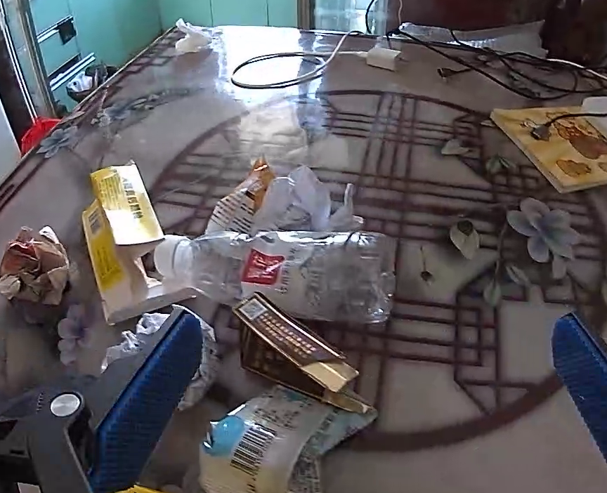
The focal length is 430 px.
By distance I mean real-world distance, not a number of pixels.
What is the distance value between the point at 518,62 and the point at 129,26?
8.345 feet

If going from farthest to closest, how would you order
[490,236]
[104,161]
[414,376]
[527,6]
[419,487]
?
[527,6], [104,161], [490,236], [414,376], [419,487]

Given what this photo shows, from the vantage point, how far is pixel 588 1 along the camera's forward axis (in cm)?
66.6

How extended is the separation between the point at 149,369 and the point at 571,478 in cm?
24.9

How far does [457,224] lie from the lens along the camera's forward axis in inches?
13.91

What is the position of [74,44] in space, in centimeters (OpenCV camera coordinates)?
(-130.0, -102.8, 193.4)

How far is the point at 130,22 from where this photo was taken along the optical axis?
7.670 ft

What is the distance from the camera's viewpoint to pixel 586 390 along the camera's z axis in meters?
0.081

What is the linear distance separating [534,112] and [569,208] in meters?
0.175

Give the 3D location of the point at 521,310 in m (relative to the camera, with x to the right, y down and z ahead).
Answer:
(0.158, 0.051, 0.288)

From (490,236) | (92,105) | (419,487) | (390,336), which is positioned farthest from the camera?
(92,105)

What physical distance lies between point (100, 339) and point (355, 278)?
196mm

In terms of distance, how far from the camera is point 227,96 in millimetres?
528

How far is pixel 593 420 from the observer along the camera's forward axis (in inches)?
2.99

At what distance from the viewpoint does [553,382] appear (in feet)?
0.806

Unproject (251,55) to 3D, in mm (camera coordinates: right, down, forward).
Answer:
(-88, -288, 616)

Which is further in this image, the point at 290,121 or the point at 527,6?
the point at 527,6

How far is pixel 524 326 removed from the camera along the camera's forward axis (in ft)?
0.914

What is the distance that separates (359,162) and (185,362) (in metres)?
0.344

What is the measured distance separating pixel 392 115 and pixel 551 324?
304 millimetres

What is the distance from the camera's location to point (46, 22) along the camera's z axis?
1.671 m

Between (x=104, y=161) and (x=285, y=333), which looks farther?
(x=104, y=161)

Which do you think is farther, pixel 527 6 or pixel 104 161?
pixel 527 6
